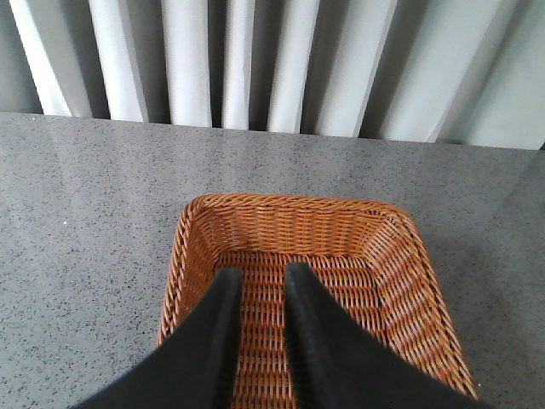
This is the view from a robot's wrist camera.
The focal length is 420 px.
**Question:** What's the camera's distance to the spot at pixel (388, 373) (cm)?
**Answer:** The distance from the camera to the spot at pixel (388, 373) is 6.4 cm.

**Question:** Camera-to-spot at pixel (169, 23) range (cm)?
**Answer:** The depth of the spot at pixel (169, 23) is 53.9 cm.

**Question:** Would you say the spot at pixel (419, 210) or the spot at pixel (240, 383) is farther from the camera?
**Answer:** For the spot at pixel (419, 210) versus the spot at pixel (240, 383), the deeper object is the spot at pixel (419, 210).

**Question:** What's the distance to the spot at pixel (225, 345) from the camera position (cm)?
**Answer:** The camera sees the spot at pixel (225, 345) at a depth of 7.6 cm.

